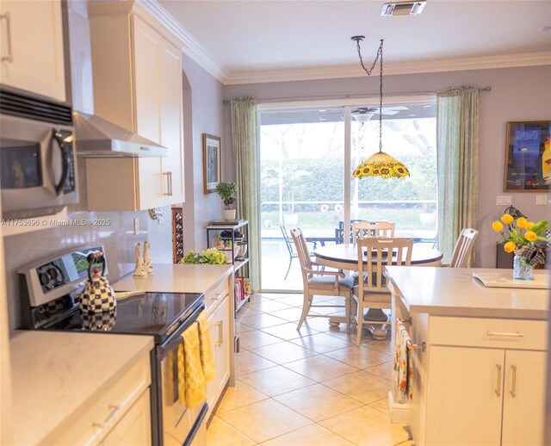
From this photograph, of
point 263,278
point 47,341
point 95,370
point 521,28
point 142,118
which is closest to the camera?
point 95,370

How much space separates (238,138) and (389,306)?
284 centimetres

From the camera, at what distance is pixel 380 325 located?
440cm

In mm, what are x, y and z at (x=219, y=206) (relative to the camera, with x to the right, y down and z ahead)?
(-684, -204, 5480)

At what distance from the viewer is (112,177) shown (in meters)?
2.42

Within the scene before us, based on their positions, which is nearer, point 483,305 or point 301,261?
point 483,305

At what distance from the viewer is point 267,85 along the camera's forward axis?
18.6 feet

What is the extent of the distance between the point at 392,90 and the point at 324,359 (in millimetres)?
3312

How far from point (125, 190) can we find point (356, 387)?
6.93 ft

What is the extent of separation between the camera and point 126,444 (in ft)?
5.13

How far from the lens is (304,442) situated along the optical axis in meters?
2.60

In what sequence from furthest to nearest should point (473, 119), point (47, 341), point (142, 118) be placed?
point (473, 119) > point (142, 118) > point (47, 341)

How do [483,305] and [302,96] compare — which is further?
[302,96]

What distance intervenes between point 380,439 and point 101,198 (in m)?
2.07

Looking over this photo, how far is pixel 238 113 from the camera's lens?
562cm

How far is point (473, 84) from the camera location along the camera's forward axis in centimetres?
521

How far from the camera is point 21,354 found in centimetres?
163

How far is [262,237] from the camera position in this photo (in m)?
5.95

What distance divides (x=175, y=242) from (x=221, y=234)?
0.52 m

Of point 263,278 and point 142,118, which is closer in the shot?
point 142,118

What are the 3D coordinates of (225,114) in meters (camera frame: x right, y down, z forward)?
(-0.62, -1.37, 5.71)

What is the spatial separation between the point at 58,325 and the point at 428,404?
169cm

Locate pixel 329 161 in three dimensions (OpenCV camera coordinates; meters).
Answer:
(0.69, -0.79, 5.77)
